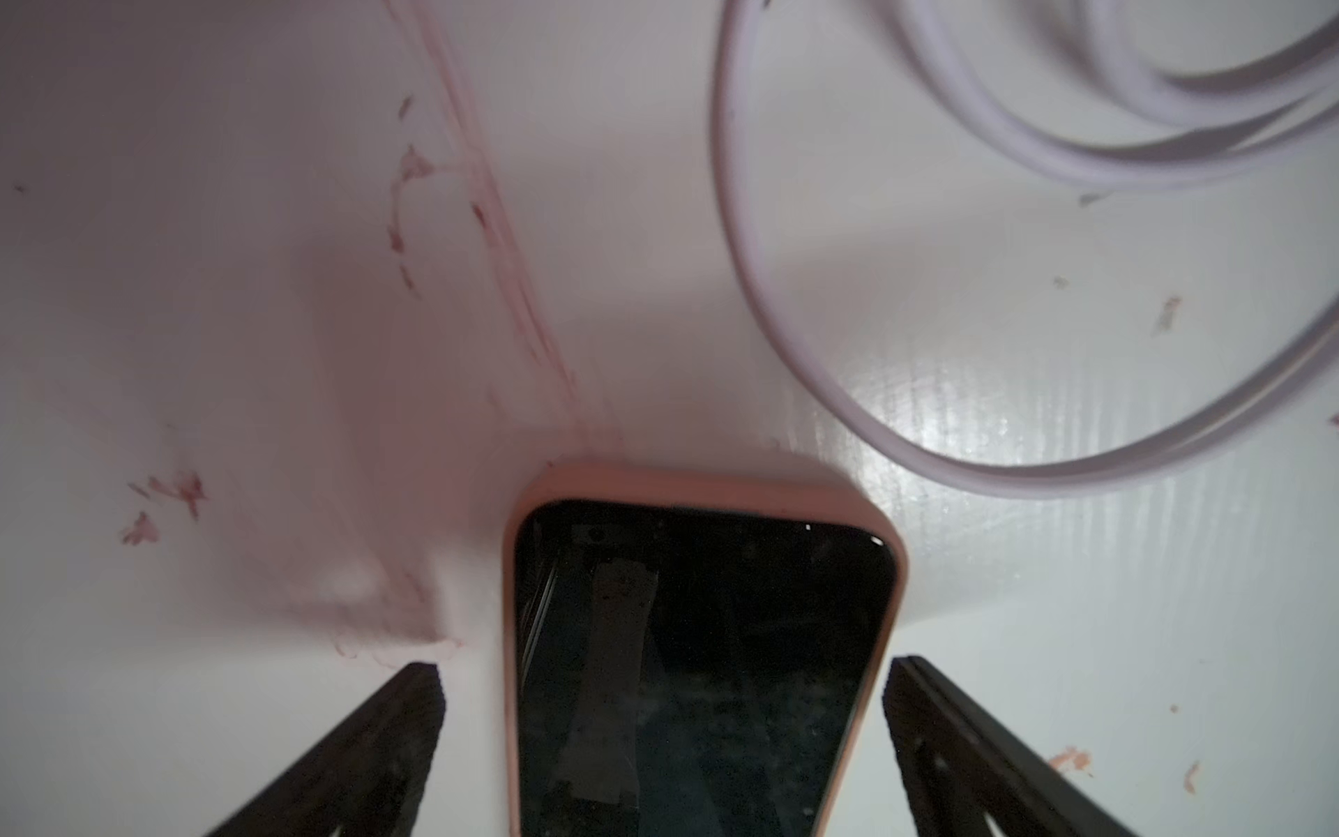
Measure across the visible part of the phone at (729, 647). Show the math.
Physical size ≈ 7.7 cm
Opposite edges: (503, 647), (887, 647)
Size in the image = 887 - 503 = 384 px
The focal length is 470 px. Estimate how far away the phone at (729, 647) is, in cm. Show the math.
Distance = focal length * physical size / size in the image = 470 * 7.7 / 384 = 9.4 cm
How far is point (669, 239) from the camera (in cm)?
7.8
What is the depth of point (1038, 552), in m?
0.099
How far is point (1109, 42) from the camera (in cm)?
6.8
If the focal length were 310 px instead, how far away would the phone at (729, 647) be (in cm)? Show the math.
Distance = focal length * physical size / size in the image = 310 * 7.7 / 384 = 6.2 cm
